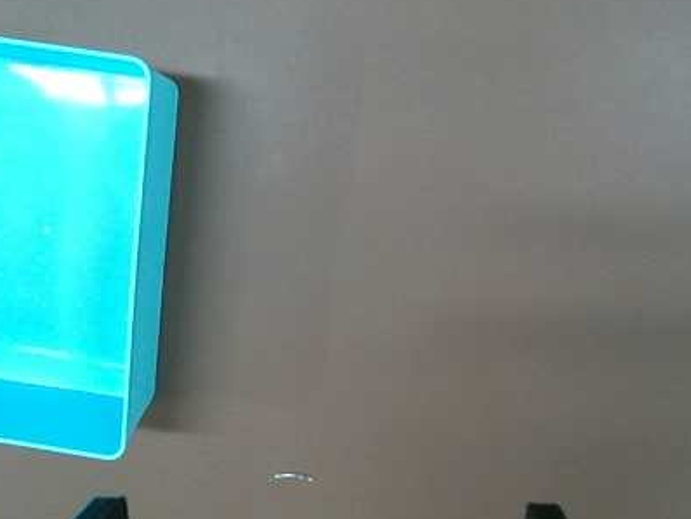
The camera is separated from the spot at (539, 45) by 573 millimeters.
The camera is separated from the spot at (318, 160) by 601 millimeters.
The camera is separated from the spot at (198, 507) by 670 millimeters.
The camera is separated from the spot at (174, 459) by 661 millimeters.
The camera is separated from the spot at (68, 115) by 606 millimeters.
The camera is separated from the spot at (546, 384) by 626 millimeters.
